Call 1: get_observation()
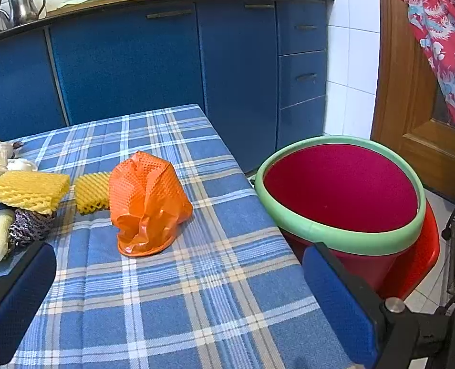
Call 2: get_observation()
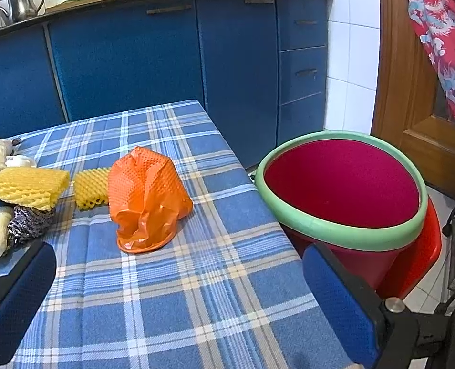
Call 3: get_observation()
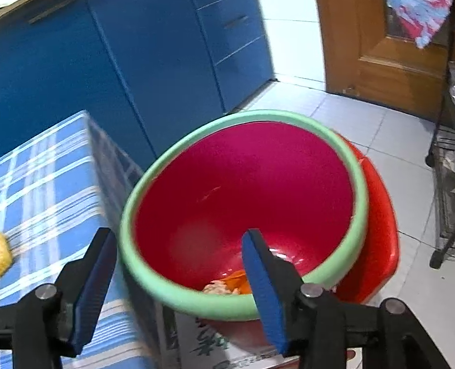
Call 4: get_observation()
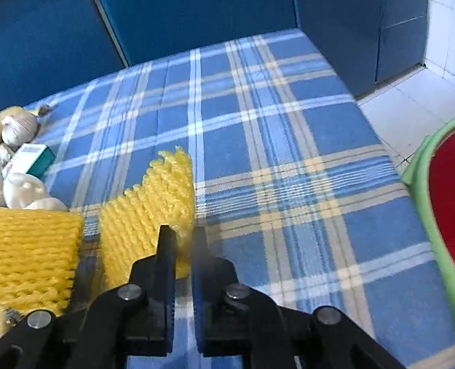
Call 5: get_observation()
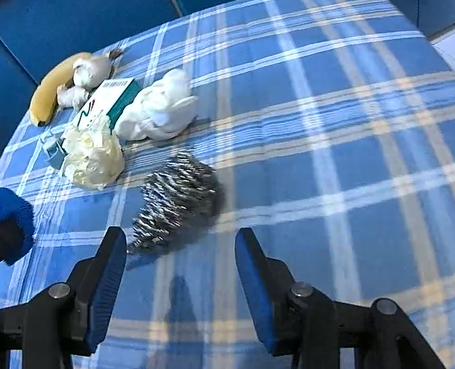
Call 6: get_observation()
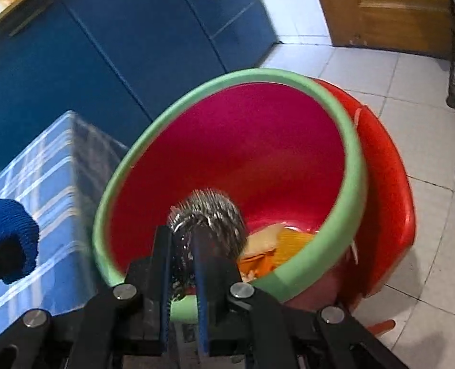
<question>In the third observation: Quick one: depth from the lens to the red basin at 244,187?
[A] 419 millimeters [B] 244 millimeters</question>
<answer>A</answer>
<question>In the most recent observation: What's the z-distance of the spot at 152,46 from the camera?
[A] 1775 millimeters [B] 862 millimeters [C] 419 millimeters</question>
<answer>B</answer>
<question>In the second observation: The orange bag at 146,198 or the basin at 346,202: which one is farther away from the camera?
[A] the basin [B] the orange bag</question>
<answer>A</answer>
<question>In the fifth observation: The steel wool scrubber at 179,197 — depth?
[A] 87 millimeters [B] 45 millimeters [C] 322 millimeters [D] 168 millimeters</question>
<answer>D</answer>
